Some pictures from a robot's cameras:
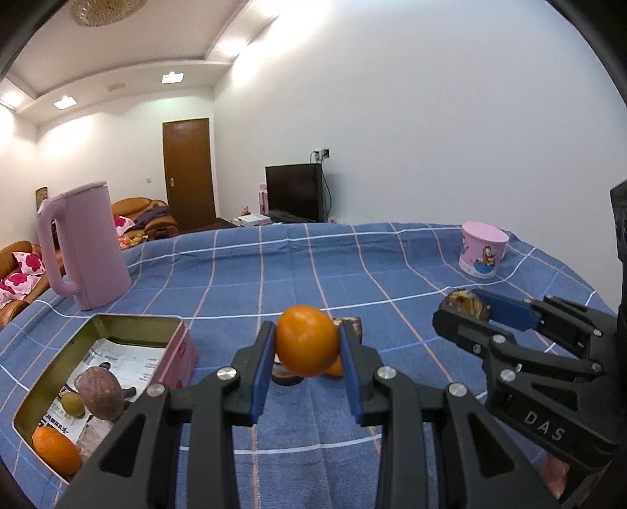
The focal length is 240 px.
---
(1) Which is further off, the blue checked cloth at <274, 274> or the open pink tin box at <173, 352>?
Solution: blue checked cloth
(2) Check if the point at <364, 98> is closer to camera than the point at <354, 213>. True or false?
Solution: True
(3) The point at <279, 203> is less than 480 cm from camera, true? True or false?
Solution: True
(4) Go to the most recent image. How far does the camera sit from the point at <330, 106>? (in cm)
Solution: 144.9
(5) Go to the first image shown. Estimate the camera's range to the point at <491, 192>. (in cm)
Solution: 80.1
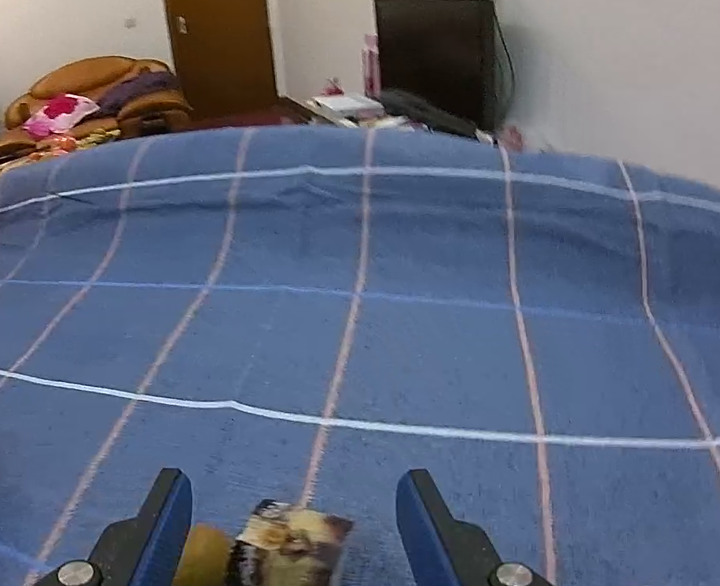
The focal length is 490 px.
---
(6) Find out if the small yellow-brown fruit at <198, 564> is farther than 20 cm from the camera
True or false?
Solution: False
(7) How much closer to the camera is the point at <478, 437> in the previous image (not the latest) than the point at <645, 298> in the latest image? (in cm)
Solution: 21.9
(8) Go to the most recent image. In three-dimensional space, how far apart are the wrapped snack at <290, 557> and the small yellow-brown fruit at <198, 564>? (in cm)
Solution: 2.9
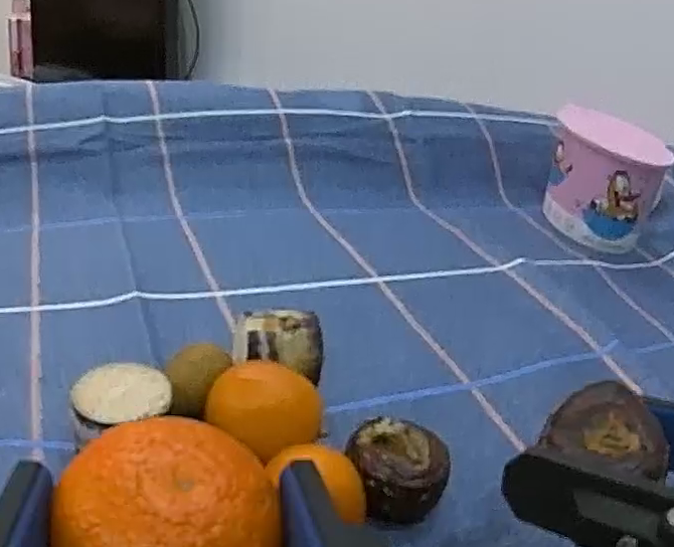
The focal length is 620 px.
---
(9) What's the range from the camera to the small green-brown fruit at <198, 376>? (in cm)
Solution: 21.0
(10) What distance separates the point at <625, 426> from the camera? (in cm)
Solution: 14.4
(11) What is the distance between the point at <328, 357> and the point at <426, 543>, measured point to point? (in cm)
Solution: 10.1
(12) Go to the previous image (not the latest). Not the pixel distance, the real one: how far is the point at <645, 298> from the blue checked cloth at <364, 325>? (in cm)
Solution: 17.8
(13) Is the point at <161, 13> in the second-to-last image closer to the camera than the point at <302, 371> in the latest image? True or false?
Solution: False
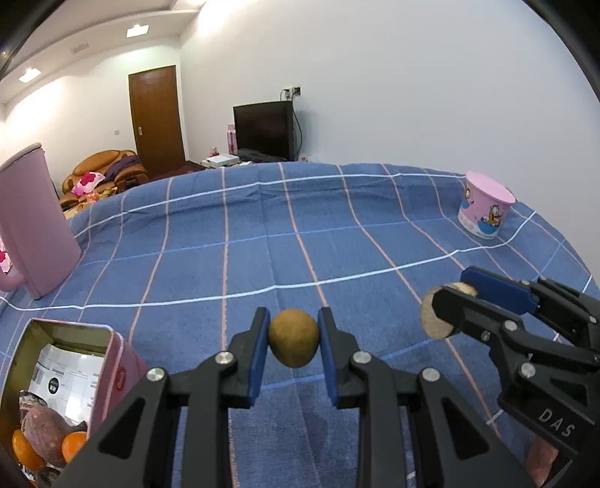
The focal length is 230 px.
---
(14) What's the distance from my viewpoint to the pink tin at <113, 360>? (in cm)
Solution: 10.0
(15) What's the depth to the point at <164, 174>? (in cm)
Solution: 350.5
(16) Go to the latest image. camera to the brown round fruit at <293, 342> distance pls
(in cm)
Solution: 10.0
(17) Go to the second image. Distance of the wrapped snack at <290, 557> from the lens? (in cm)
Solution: 11.3
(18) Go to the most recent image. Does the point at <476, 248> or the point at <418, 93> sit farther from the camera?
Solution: point at <418, 93>
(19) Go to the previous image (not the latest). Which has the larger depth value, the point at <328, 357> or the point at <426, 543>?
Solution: point at <328, 357>
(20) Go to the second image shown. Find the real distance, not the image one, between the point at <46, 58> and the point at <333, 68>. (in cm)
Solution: 245.0
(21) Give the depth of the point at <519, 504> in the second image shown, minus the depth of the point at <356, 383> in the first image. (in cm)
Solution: 8.2
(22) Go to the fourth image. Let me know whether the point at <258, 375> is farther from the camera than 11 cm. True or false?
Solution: False
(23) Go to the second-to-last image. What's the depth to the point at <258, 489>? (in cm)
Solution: 10.7
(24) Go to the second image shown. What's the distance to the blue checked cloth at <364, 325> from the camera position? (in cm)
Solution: 24.6
